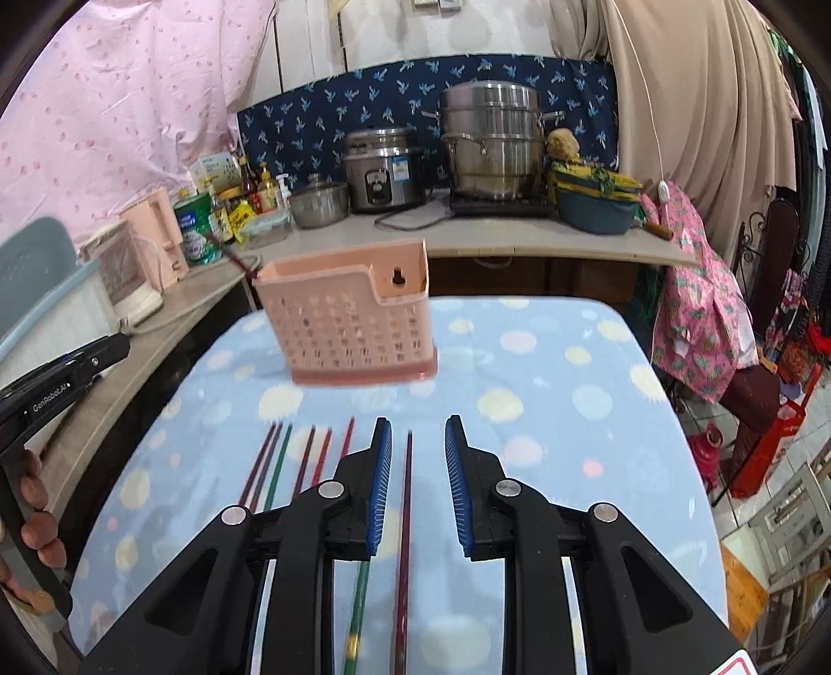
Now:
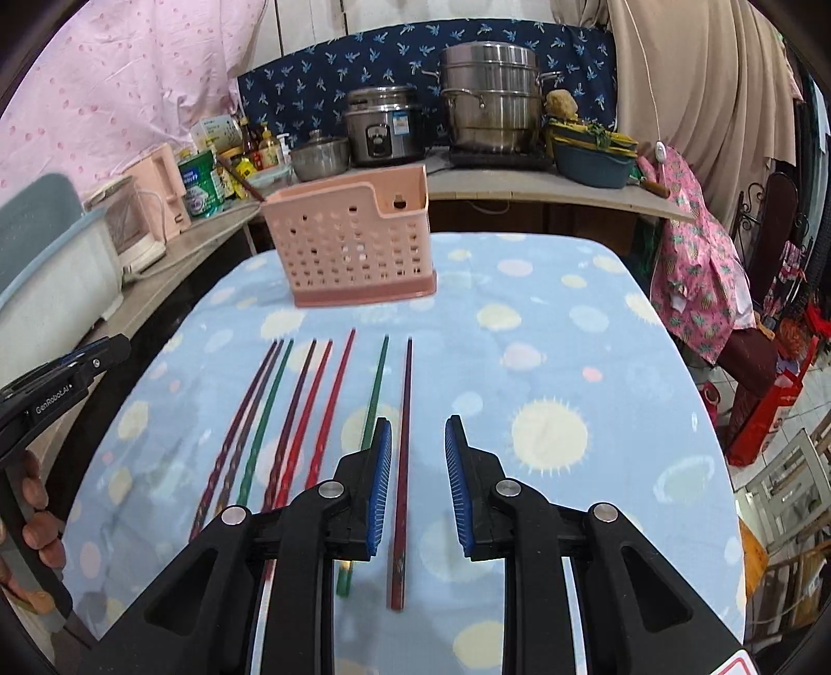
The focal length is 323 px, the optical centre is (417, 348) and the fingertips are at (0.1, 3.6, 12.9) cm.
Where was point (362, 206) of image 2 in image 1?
[359, 291]
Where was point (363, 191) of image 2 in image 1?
[359, 277]
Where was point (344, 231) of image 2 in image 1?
[340, 315]
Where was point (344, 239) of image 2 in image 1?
[340, 322]
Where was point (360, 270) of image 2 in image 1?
[358, 353]
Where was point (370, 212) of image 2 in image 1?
[367, 297]
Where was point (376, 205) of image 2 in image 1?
[373, 290]
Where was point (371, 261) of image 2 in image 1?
[369, 346]
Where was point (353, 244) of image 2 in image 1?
[351, 329]
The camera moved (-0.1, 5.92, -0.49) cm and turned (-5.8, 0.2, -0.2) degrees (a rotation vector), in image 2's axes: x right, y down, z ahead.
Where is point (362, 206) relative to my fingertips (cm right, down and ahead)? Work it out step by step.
Same point in image 1: (359, 291)
Lens distortion: too large to triangulate
Estimated depth ≈ 30.2 cm
Right of the camera ≈ -5.6 cm
Down from the camera ≈ -14.5 cm
Offset = (right, down, depth) - fingertips = (-5.6, -14.5, 30.2) - (0.1, 3.6, 12.9) = (-5.7, -18.1, 17.3) cm
Is that point where the fingertips would close? no
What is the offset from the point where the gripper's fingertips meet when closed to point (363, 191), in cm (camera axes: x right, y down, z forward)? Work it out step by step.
Same point in image 1: (359, 277)
Lens distortion: too large to triangulate
Estimated depth ≈ 29.0 cm
Right of the camera ≈ -5.4 cm
Down from the camera ≈ -15.6 cm
Offset = (right, down, depth) - fingertips = (-5.4, -15.6, 29.0) - (0.1, 3.6, 12.9) = (-5.5, -19.2, 16.1) cm
Is that point where the fingertips would close? no
